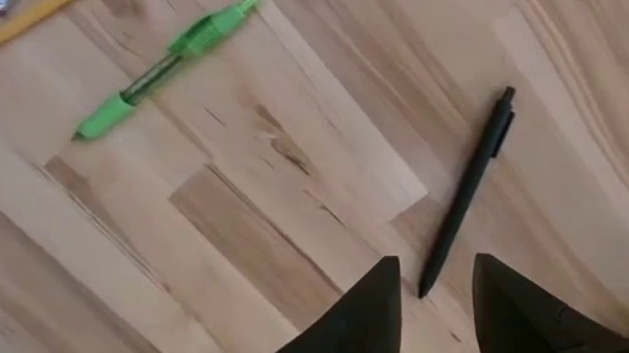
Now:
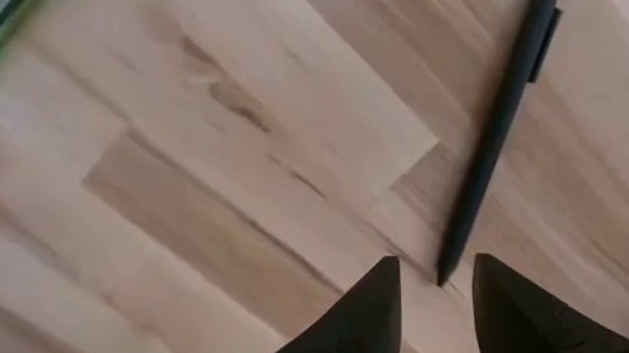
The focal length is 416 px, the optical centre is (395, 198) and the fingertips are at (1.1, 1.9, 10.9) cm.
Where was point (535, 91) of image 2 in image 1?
[496, 163]
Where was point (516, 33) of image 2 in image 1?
[485, 125]
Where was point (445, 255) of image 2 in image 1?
[425, 276]
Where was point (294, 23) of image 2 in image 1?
[336, 105]
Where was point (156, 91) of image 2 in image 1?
[234, 139]
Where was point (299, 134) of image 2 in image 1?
[329, 178]
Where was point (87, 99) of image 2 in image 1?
[185, 140]
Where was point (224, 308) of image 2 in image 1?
[255, 303]
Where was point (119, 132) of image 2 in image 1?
[203, 164]
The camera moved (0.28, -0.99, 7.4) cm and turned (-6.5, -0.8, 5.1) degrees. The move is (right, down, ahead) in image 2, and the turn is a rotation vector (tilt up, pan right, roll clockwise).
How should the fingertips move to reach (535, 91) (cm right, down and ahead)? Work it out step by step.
Match in image 1: (496, 163)
Lens distortion: small
With the camera's turn undone = (496, 163) rotated by (6.5, 0.8, -5.1) degrees = (498, 105)
Shift in x = 498 − 535 = -37 px
Pixels from centre = 498 − 395 = 103 px
Depth = (focal length × move right − pixels from centre × move ahead) ÷ shift = (416 × 0.28 − 103 × 7.4) ÷ (-37) = (116.48 − 762.2) ÷ (-37) = -645.72 ÷ (-37) = 17.5 cm
Right of the camera = (x − centre x) × depth ÷ focal length = (535 − 395) × 17.5 ÷ 416 = 5.9 cm
Down from the camera = (y − centre y) × depth ÷ focal length = (91 − 198) × 17.5 ÷ 416 = -4.5 cm
Offset = (right, down, depth) − fingertips = (5.9, -4.5, 17.5) − (1.1, 1.9, 10.9) = (4.8, -6.4, 6.6) cm
Between the fingers? no
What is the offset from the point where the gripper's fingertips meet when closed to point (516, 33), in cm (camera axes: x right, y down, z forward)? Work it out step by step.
Match in image 1: (485, 125)
Lens distortion: small
With the camera's turn undone = (485, 125) rotated by (6.5, 0.8, -5.1) degrees = (485, 67)
Shift in y = 67 − 33 = 34 px
Pixels from centre = 67 − 198 = -131 px
Depth = (focal length × move down − pixels from centre × move ahead) ÷ shift = (416 × (-0.99) − (-131) × 7.4) ÷ 34 = (-411.84 − (-969.4)) ÷ 34 = 557.56 ÷ 34 = 16.4 cm
Right of the camera = (x − centre x) × depth ÷ focal length = (516 − 395) × 16.4 ÷ 416 = 4.8 cm
Down from the camera = (y − centre y) × depth ÷ focal length = (33 − 198) × 16.4 ÷ 416 = -6.5 cm
Offset = (right, down, depth) − fingertips = (4.8, -6.5, 16.4) − (1.1, 1.9, 10.9) = (3.7, -8.4, 5.5) cm
Between the fingers? no
